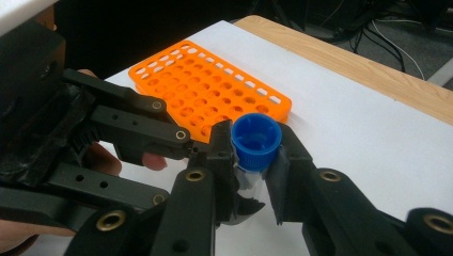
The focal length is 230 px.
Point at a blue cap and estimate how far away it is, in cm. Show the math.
Position in the image: (258, 140)
Endpoints: (256, 113), (256, 172)
Span in the image = 172 − 113 = 59 px
Actual span ≈ 2.3 cm
Distance from the camera = focal length × actual span ÷ span in the image = 230 × 2.3 ÷ 59 = 9.0 cm
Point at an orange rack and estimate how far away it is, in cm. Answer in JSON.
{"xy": [214, 96], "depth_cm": 31.8}
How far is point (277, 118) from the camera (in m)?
0.281
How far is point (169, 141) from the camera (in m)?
0.114
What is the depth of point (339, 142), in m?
0.299
